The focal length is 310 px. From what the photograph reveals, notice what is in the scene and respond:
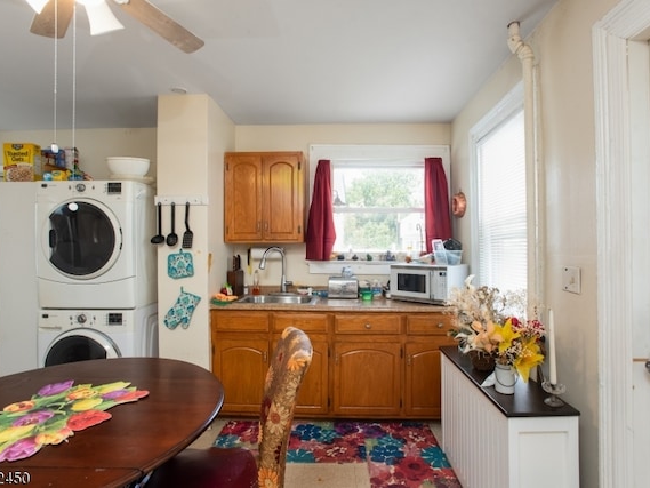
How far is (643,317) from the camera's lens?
1.08 metres

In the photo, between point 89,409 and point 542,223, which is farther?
point 542,223

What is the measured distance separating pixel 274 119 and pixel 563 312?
8.51ft

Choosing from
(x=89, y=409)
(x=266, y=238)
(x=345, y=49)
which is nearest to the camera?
(x=89, y=409)

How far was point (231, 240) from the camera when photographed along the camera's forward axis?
8.93ft

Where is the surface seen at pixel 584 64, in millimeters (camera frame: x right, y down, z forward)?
(1082, -747, 1250)

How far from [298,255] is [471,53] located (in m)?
2.07

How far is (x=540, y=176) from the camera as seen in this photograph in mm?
1531

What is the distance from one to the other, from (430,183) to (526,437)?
6.93ft

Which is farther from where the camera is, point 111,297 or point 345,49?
point 111,297

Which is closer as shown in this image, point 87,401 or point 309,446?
point 87,401

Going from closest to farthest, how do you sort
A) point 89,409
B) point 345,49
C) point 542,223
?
1. point 89,409
2. point 542,223
3. point 345,49

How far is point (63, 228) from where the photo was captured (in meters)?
2.30

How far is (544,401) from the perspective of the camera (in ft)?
4.05

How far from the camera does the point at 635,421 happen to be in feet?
3.52

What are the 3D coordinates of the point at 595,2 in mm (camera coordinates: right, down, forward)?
(1084, -963, 1198)

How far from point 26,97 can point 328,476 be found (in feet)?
11.3

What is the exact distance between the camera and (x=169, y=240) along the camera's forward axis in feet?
7.79

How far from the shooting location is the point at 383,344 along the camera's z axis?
2275mm

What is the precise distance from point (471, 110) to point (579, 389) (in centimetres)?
203

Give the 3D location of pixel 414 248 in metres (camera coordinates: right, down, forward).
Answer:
(0.86, 0.04, 2.92)

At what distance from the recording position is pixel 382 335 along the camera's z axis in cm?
227

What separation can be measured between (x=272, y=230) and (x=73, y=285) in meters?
1.49
